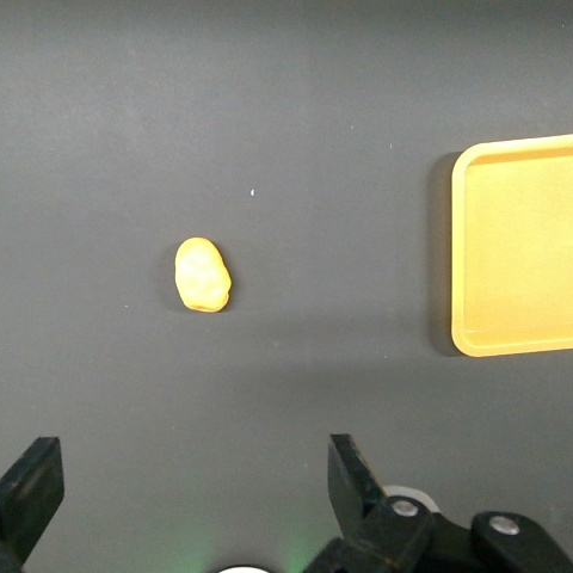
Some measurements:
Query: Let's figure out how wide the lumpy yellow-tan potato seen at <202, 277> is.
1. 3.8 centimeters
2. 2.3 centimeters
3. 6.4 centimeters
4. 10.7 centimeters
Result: 3. 6.4 centimeters
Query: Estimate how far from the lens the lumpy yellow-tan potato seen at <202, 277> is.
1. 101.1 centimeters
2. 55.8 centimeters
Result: 2. 55.8 centimeters
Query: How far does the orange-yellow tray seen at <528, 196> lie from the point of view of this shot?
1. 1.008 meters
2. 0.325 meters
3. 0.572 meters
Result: 3. 0.572 meters
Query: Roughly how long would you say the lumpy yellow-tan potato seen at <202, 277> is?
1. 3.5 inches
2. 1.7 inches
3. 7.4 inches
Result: 1. 3.5 inches
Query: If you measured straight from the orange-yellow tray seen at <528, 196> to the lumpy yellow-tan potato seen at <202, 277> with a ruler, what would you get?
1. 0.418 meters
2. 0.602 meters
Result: 1. 0.418 meters
